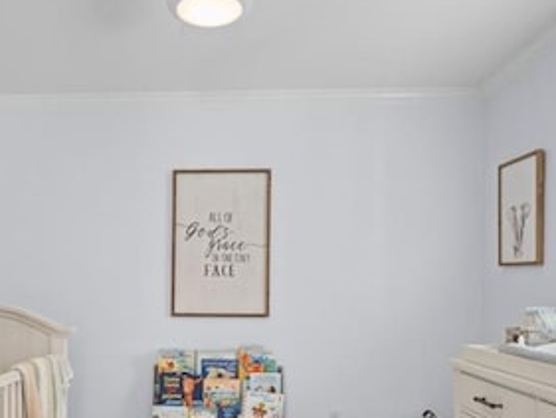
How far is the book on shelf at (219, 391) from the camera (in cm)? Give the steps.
Endpoints: (202, 391), (240, 391)
True size: about 22.6 cm
Size in the image = 240 - 202 = 38 px
Focal length: about 560 px
Depth = focal length * true size / size in the image = 560 * 22.6 / 38 = 333.1 cm
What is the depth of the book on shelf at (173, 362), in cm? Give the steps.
Endpoints: (155, 360), (195, 362)
True size: about 24.1 cm
Size in the image = sqrt((195 - 155)^2 + (362 - 360)^2) = 40 px
Depth = focal length * true size / size in the image = 560 * 24.1 / 40 = 337.4 cm
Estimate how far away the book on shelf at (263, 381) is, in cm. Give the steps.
Endpoints: (244, 382), (283, 382)
True size: about 22.5 cm
Size in the image = 283 - 244 = 39 px
Depth = focal length * true size / size in the image = 560 * 22.5 / 39 = 323.1 cm
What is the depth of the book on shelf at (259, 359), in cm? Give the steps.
Endpoints: (239, 366), (280, 366)
True size: about 24.5 cm
Size in the image = 280 - 239 = 41 px
Depth = focal length * true size / size in the image = 560 * 24.5 / 41 = 334.6 cm
